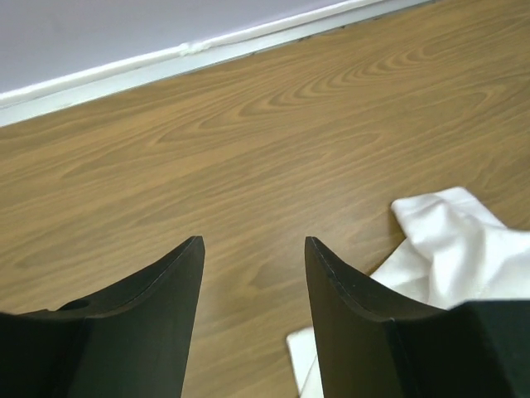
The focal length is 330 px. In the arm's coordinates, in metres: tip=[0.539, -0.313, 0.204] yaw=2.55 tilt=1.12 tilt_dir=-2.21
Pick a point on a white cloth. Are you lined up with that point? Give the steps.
White cloth: at (459, 254)
Going straight down, the gripper lands at: (241, 265)
Gap right in the image ≈ 0.189 m
Gap up in the image ≈ 0.007 m
Image right, in the arm's axes = (cos(yaw), sin(yaw)) = (cos(2.55), sin(2.55)) = (-0.830, 0.558)
Image up, in the arm's axes = (-sin(yaw), cos(yaw)) = (-0.558, -0.830)
Move = gap right × image right + gap up × image up = 0.189 × (-0.830, 0.558) + 0.007 × (-0.558, -0.830) = (-0.161, 0.100) m
Goal = tip + move = (0.539, -0.313) + (-0.161, 0.100) = (0.378, -0.213) m
Length of the move = √((-0.161)² + 0.100²) = 0.190 m
Lined up (within 0.02 m)? 0.190 ≥ 0.02, so no
